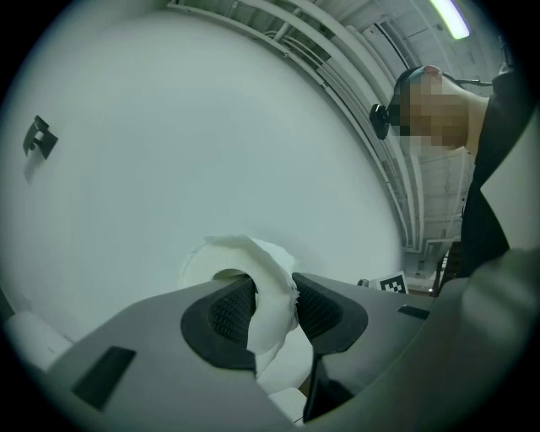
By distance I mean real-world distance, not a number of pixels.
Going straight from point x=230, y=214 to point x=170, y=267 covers 264 millimetres.
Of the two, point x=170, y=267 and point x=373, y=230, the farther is point x=373, y=230.
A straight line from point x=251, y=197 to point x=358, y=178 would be 1058 millimetres long.
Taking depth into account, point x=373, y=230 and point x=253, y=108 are 1478 millimetres apart.
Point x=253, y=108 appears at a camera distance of 516 millimetres.
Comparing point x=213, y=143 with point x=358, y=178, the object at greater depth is point x=358, y=178.
